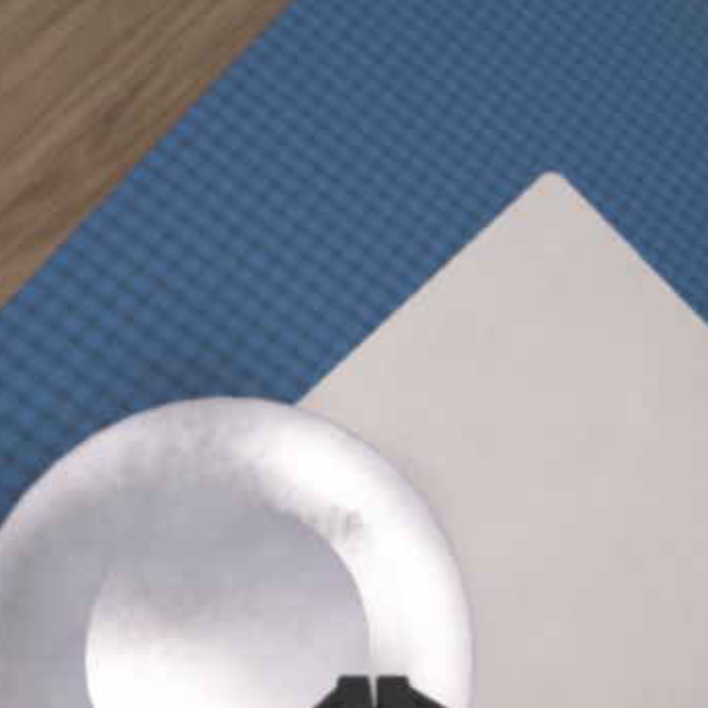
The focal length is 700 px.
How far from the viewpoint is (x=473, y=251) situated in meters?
0.453

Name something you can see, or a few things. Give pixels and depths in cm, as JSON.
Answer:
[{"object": "plate", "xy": [191, 620], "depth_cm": 32.5}]

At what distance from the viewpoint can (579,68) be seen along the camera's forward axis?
1.759ft

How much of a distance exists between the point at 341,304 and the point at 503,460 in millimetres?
131

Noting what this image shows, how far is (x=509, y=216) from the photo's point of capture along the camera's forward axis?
47.0cm

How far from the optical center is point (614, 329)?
46.4 cm

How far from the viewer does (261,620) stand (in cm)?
33.4

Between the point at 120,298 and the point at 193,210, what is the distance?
69mm

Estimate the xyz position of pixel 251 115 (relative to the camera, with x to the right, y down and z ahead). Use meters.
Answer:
(-0.063, -0.143, 0.443)

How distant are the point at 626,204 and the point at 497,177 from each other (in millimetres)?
96

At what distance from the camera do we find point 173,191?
41.0cm

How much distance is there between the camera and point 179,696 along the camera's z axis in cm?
31.1

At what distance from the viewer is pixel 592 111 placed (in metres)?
0.526

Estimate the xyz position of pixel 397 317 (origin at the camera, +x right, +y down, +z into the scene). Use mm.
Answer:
(25, -21, 421)
